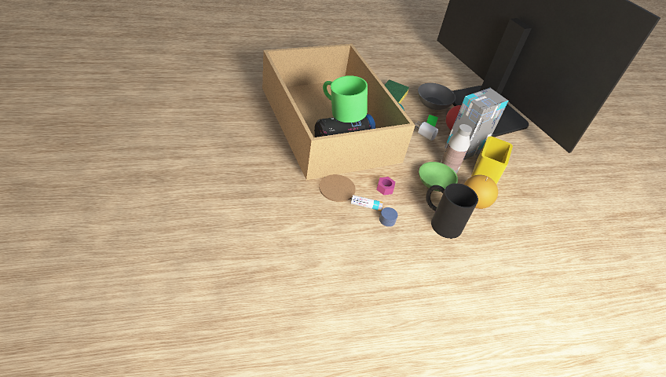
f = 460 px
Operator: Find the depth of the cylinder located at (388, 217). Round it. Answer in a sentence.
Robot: The cylinder located at (388, 217) sits 100 cm from the camera.
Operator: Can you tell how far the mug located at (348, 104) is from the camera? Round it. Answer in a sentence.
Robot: The mug located at (348, 104) appears at a camera distance of 107 cm.
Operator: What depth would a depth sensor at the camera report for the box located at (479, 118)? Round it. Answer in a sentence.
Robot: The distance between the camera and the box located at (479, 118) comes out to 111 cm.
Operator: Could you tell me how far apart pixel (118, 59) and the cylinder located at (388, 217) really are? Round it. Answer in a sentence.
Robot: distance from pixel (118, 59) to the cylinder located at (388, 217) is roughly 91 cm
